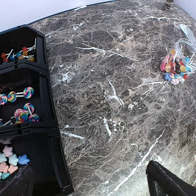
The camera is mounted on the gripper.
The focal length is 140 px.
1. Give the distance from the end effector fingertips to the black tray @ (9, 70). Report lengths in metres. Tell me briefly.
It measures 0.229 m.
